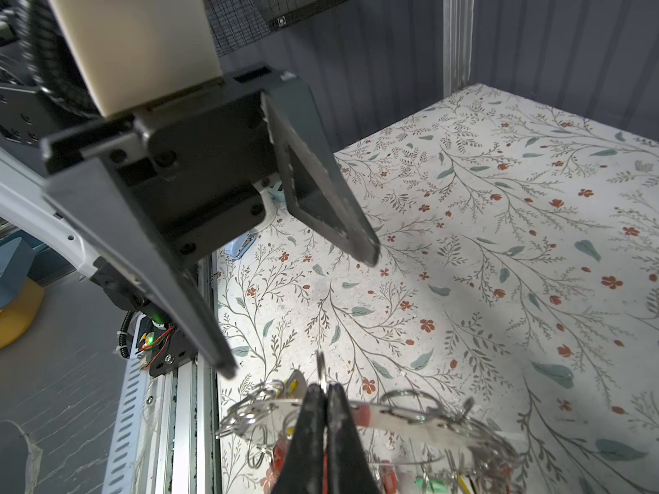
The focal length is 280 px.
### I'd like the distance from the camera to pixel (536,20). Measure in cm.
51.1 cm

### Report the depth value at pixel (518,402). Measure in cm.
26.5 cm

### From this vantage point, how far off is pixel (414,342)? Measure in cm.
32.7 cm

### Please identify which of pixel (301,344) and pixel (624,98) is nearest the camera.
Pixel (301,344)

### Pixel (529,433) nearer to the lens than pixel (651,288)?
Yes

